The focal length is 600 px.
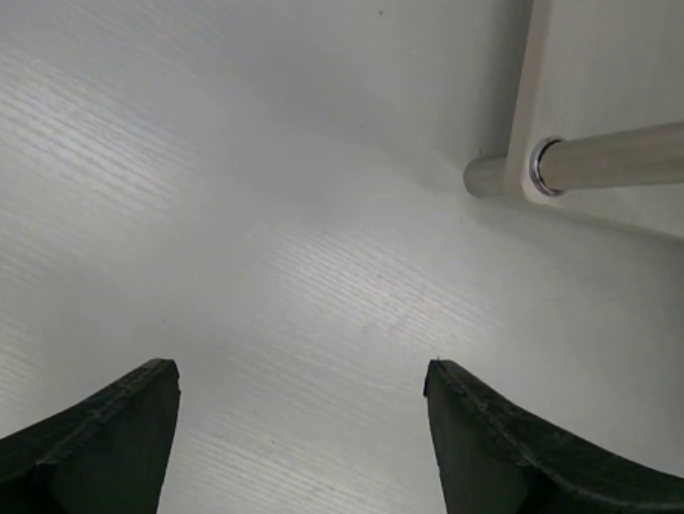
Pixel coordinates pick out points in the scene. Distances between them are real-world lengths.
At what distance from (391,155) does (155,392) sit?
256 millimetres

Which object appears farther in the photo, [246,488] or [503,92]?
[503,92]

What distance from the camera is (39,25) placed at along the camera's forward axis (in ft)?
0.938

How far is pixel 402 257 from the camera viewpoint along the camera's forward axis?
36.3 centimetres

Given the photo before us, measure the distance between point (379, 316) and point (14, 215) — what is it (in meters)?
0.202

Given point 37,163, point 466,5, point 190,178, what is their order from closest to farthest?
point 37,163 < point 190,178 < point 466,5

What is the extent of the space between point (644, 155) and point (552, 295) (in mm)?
160

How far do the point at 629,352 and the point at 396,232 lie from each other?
20.8 centimetres

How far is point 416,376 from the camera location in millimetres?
370

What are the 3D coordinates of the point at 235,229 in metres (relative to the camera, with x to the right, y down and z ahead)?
(-0.058, -0.015, 0.325)

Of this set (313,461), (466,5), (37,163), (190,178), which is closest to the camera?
(37,163)

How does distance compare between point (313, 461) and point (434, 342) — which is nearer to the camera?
point (313, 461)

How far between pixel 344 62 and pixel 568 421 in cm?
28.3

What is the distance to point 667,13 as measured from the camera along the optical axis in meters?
0.345

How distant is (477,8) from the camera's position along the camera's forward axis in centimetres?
37.4

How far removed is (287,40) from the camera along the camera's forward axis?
0.331 m

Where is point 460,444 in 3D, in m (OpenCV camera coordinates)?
(0.022, 0.035, 0.111)

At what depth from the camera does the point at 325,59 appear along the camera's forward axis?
34.0cm

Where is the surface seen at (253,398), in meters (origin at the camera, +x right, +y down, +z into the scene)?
(-0.050, 0.079, 0.332)

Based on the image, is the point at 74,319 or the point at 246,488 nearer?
the point at 74,319

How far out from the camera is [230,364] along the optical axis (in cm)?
32.6

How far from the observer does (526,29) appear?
1.271ft

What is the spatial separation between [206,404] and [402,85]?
213 mm
